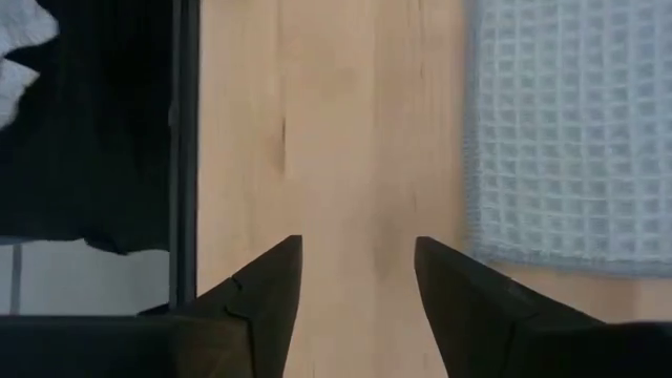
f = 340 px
What's the along-axis gap between the gripper tips and the pale grey microfiber towel at (568, 140) in cm?
=> 3.2 cm or so.
Which direction, left or right, aligns the end effector with the pale grey microfiber towel at (568, 140)?
=> The pale grey microfiber towel at (568, 140)? right.
